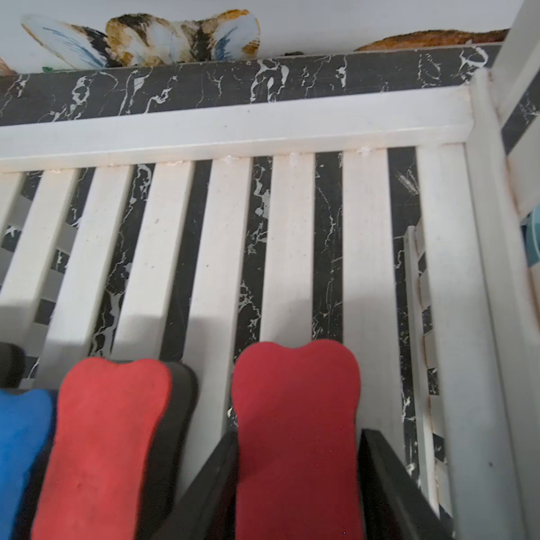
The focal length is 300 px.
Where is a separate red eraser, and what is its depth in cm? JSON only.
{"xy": [294, 387], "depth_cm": 9.0}
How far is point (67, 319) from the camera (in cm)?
12.9
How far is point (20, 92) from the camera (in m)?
0.400
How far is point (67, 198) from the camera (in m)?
0.151
